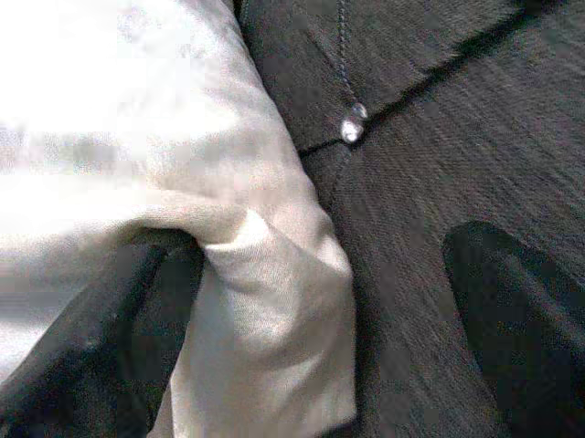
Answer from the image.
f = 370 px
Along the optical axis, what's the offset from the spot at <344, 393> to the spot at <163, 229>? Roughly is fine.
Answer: -5 centimetres
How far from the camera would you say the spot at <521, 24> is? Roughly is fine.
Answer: 10 centimetres
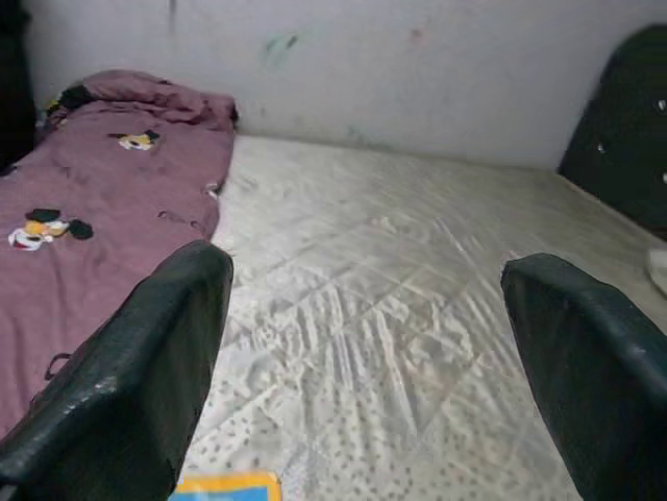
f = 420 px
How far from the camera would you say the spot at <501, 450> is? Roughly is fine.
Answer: 55 centimetres
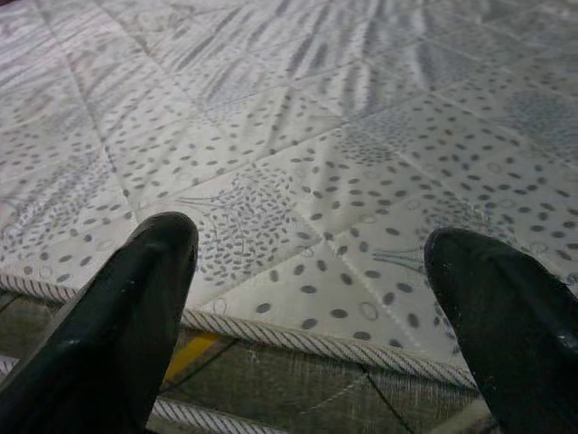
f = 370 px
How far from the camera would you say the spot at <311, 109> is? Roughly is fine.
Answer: 36 centimetres
